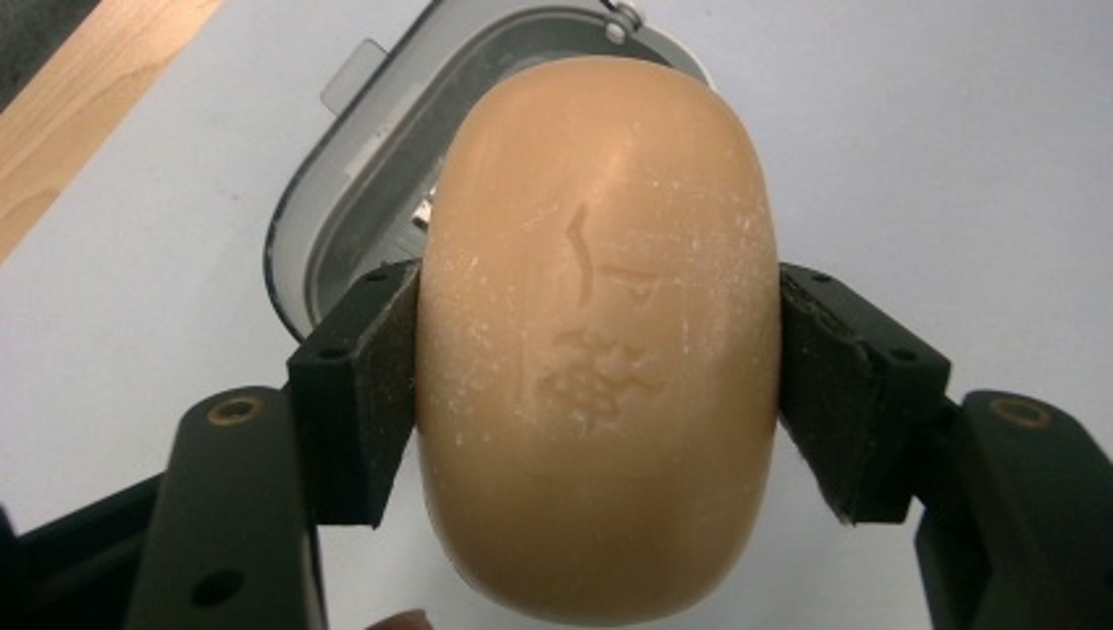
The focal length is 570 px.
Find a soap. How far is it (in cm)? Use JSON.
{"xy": [599, 295], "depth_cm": 7.6}
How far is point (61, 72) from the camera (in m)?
0.234
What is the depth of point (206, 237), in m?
0.204
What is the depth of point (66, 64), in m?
0.234
